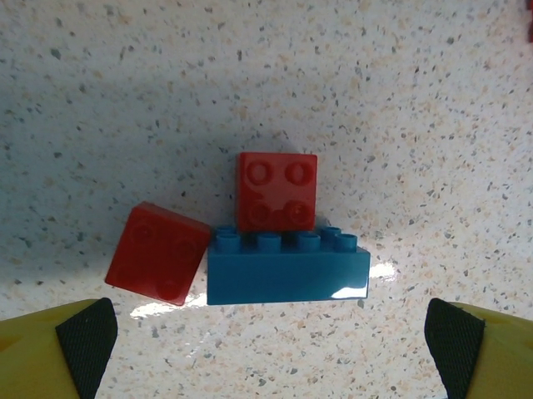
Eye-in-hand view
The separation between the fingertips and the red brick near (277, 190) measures 5.3 cm.
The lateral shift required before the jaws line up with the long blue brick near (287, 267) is 0.6 cm to the right.
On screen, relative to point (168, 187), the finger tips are lower.
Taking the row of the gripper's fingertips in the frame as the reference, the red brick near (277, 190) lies above it.
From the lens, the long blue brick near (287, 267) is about 12.2 cm away.
